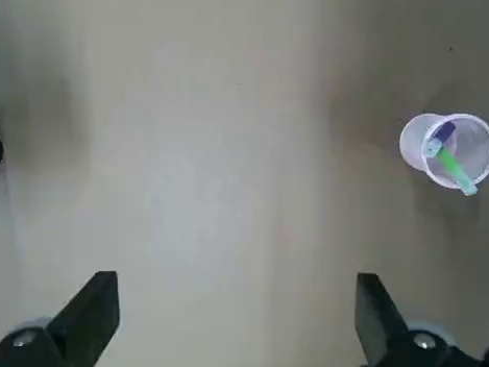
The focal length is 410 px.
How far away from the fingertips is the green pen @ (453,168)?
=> 408 mm
